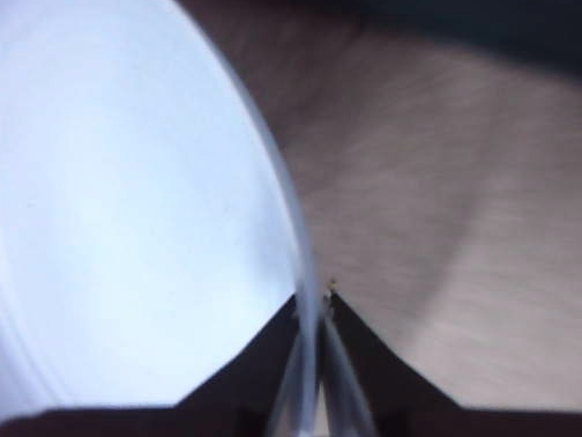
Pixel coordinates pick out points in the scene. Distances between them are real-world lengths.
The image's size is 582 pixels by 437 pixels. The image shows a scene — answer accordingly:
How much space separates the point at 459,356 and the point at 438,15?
0.117 metres

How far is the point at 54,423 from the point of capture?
0.189 feet

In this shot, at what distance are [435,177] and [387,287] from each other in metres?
0.043

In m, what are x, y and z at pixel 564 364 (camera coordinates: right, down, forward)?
(0.093, 0.050, 0.175)

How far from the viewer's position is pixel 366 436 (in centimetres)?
8.0

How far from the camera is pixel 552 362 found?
176 mm

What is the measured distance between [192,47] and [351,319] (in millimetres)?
86

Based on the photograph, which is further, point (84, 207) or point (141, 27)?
point (84, 207)

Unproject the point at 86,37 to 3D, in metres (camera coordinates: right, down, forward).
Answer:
(-0.062, -0.055, 0.160)

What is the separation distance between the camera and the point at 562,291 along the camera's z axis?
0.171m

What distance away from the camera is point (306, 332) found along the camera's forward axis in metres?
0.113

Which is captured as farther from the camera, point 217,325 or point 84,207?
point 84,207

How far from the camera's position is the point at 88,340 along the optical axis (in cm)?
19.6

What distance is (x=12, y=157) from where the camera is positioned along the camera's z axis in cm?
19.5

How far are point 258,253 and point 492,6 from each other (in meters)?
0.105

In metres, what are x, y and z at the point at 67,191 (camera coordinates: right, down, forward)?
(-0.078, -0.010, 0.187)

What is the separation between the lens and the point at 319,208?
190mm

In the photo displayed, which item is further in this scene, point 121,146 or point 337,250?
point 337,250

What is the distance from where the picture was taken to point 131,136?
0.540ft

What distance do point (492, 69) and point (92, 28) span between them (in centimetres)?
12.4

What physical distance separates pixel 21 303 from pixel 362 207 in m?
0.138
